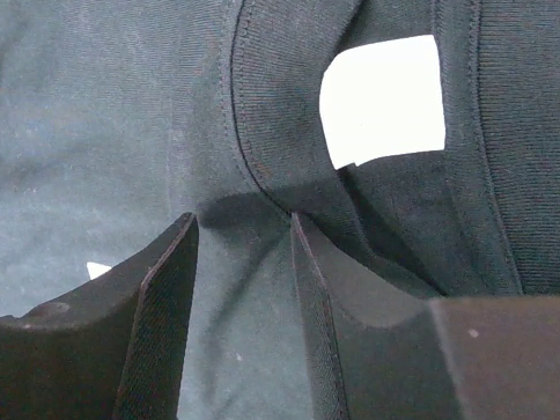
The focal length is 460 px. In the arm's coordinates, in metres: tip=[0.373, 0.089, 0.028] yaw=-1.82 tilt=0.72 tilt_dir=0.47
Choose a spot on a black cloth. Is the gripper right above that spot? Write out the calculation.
Black cloth: pixel (110, 50)
Going straight down, the gripper lands at: (250, 217)
Error right in the picture: about -0.059 m
Error up in the picture: about 0.051 m
Picture right, in the arm's axes = (cos(yaw), sin(yaw)) = (cos(-1.82), sin(-1.82)) = (-0.247, -0.969)
Picture up, in the arm's axes = (-sin(yaw), cos(yaw)) = (0.969, -0.247)
Move = error right * picture right + error up * picture up = -0.059 * (-0.247, -0.969) + 0.051 * (0.969, -0.247) = (0.064, 0.045) m
Goal = tip + move = (0.373, 0.089) + (0.064, 0.045) = (0.437, 0.134) m
Length of the move = sqrt(0.064^2 + 0.045^2) = 0.078 m
Lined up (within 0.02 m)? 0.078 >= 0.02, so no
